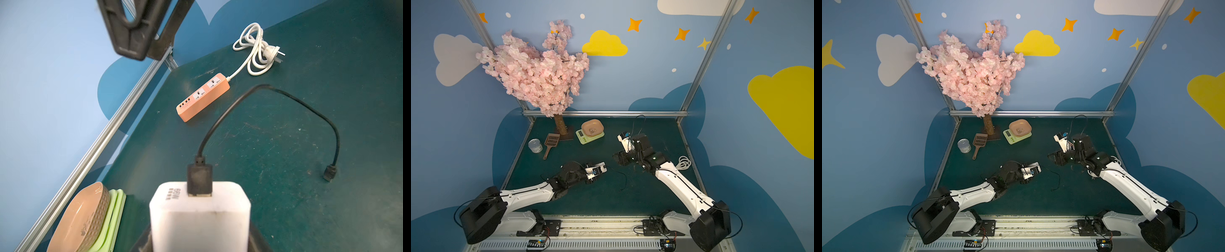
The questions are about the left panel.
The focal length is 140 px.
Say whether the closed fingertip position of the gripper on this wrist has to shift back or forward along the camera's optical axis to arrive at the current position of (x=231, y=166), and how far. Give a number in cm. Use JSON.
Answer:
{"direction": "forward", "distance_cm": 15.6}

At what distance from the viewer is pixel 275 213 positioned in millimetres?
184

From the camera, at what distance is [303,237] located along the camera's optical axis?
0.160m

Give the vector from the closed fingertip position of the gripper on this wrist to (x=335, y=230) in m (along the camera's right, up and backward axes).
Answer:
(0.147, -0.044, -0.055)

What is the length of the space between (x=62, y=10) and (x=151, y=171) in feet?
1.636

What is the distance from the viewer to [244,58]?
40.8 cm

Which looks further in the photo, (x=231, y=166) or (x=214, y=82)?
(x=214, y=82)

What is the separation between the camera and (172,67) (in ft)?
2.248

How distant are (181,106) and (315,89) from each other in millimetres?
290

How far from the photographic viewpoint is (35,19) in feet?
1.199

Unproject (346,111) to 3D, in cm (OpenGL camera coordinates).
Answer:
(21.4, 3.2, -20.4)

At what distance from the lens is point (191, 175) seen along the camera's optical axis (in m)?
0.070

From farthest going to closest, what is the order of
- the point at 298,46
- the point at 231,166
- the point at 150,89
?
the point at 150,89
the point at 298,46
the point at 231,166

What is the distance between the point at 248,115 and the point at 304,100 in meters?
0.096

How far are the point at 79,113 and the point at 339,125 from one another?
626 mm

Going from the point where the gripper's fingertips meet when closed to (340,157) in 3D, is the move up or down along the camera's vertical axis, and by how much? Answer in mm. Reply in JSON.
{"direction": "up", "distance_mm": 24}

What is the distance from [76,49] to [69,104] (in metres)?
0.156

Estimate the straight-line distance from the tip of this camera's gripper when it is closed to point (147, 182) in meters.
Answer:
0.283

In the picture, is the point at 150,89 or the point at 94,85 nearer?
the point at 94,85

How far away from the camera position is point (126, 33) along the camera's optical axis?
8.7cm

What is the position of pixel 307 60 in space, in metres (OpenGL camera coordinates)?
(0.222, 0.143, -0.288)

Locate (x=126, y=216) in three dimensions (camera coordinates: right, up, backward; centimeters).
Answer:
(-16.4, -17.1, -31.8)

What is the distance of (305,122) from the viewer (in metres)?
0.226

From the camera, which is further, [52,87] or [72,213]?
[52,87]

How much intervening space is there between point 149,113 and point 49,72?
0.283m

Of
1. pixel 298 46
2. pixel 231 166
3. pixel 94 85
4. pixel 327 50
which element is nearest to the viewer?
pixel 231 166

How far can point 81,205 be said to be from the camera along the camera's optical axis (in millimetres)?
351
